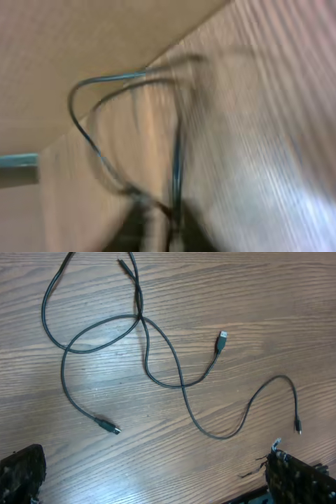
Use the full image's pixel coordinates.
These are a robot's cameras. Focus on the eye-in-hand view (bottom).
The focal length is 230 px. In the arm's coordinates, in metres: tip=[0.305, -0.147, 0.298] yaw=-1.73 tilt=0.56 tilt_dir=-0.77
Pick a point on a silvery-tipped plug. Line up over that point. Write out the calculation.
Silvery-tipped plug: at (114, 428)
Spot straight below the gripper: (96, 396)
Gap right in the image ~ 0.029 m
Gap up in the image ~ -0.055 m
Image right, in the arm's axes = (cos(yaw), sin(yaw)) = (cos(-1.73), sin(-1.73)) = (-0.159, -0.987)
Image up, in the arm's axes = (-sin(yaw), cos(yaw)) = (0.987, -0.159)
Move = gap right * image right + gap up * image up = 0.029 * (-0.159, -0.987) + (-0.055) * (0.987, -0.159) = (-0.059, -0.020) m
Target = tip + move = (0.305, -0.147) + (-0.059, -0.020) = (0.246, -0.167) m
Length of the move = sqrt((-0.059)**2 + (-0.020)**2) = 0.062 m
Lined up to begin with (within 0.02 m)? 0.062 >= 0.02, so no
